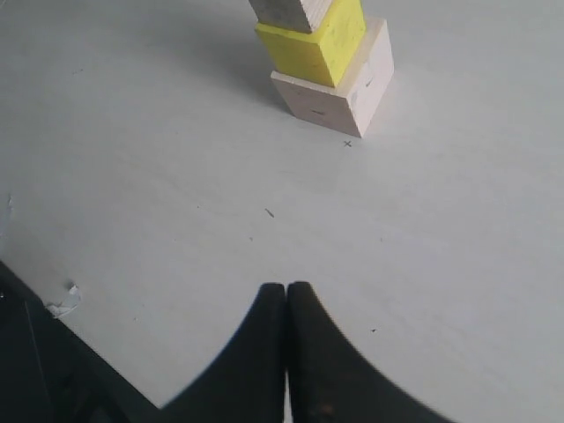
Please tell me the depth of point [459, 149] as seen from the camera. Report lengths in inches.

15.8

Distance, point [250, 198] to point [66, 112]? Report lengths in inches.

12.8

What depth would a depth sensor at the camera report for point [434, 89]? Report lengths in inches.

16.8

Looking at this photo, what's the depth of point [487, 191]? Report lengths in inches.

15.0

Depth-wise, how much farther is point [55, 16] than point [250, 198]? Report lengths in inches.

8.9

Tell me: point [66, 112] or point [231, 167], which is nearer the camera?

point [231, 167]

